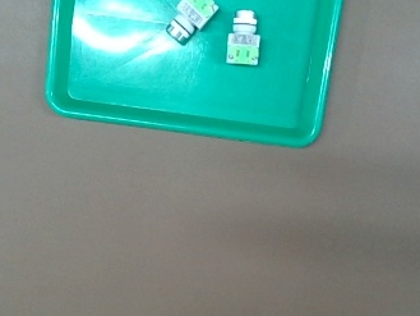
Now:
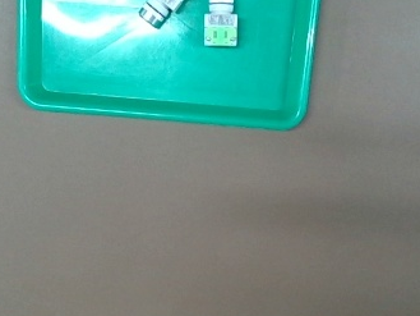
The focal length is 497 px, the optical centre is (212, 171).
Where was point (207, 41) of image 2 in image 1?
[229, 59]
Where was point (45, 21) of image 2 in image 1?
[74, 32]
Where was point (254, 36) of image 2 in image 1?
[274, 56]
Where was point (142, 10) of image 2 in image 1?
[169, 27]
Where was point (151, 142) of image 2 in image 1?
[169, 153]
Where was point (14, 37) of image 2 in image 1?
[44, 46]
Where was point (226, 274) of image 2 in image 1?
[235, 285]
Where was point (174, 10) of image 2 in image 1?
[199, 28]
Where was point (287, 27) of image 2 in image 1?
[306, 50]
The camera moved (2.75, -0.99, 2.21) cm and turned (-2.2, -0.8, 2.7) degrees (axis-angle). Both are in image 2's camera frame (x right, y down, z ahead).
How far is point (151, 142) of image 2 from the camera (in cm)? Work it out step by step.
Same point in image 1: (169, 153)
Lens distortion: small
Corrected for the turn = (169, 153) rotated by (2.2, 0.8, -2.7) degrees = (175, 136)
Shift in x = 175 − 151 = 24 px
Pixels from centre = 175 − 212 = -37 px
Depth = (focal length × move right − pixels from centre × move ahead) / shift = (497 × 2.75 − (-37) × 2.21) / 24 = (1366.75 − (-81.77)) / 24 = 1448.52 / 24 = 60.4 cm
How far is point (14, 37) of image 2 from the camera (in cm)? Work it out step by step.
Same point in image 1: (44, 46)
Lens distortion: small
Corrected for the turn = (44, 46) rotated by (2.2, 0.8, -2.7) degrees = (44, 34)
Shift in x = 44 − 14 = 30 px
Pixels from centre = 44 − 212 = -168 px
Depth = (focal length × move right − pixels from centre × move ahead) / shift = (497 × 2.75 − (-168) × 2.21) / 30 = (1366.75 − (-371.28)) / 30 = 1738.03 / 30 = 57.9 cm
